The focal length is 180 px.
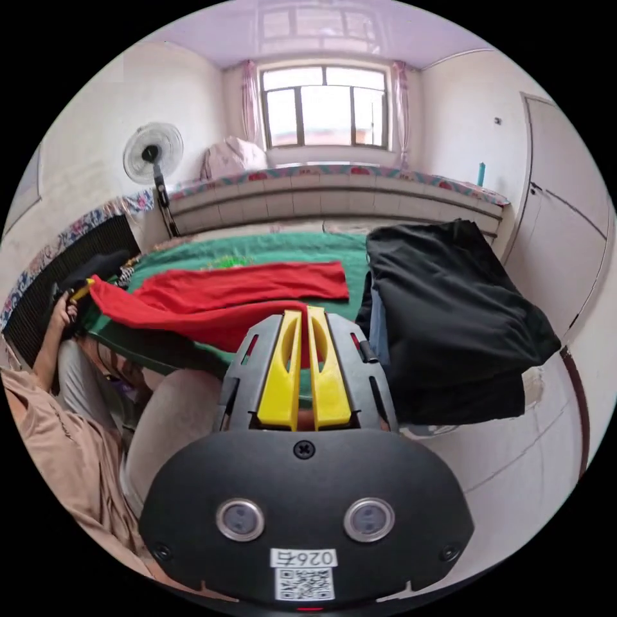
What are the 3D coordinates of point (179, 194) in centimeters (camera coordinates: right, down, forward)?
(-138.9, -126.7, 138.5)

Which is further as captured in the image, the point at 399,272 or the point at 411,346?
the point at 399,272

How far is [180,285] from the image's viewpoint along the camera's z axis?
27.44 inches

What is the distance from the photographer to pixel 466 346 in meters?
0.218

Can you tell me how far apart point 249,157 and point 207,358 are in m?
3.294

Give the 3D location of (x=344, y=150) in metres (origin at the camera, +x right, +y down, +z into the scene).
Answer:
(0.660, -3.206, 2.695)

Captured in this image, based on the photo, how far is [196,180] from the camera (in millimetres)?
2001

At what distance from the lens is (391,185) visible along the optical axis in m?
1.405

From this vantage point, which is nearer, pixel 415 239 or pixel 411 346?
pixel 411 346

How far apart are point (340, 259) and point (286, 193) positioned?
1.195m

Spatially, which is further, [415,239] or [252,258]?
[252,258]

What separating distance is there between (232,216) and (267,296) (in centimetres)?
153.0

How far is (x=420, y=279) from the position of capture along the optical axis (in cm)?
36.5

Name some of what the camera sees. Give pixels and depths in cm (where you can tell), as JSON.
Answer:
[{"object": "window", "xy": [324, 106]}, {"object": "black garment", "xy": [443, 308], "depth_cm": 29.5}, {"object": "tan sleeve", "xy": [45, 418]}, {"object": "standing fan", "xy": [153, 157]}, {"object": "green bed cover", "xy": [270, 247], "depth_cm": 88.3}]

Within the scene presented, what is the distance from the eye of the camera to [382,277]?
38.5cm

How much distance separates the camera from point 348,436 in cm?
4.9

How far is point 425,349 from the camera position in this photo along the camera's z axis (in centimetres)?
24.3

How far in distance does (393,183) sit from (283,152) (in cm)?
268.9
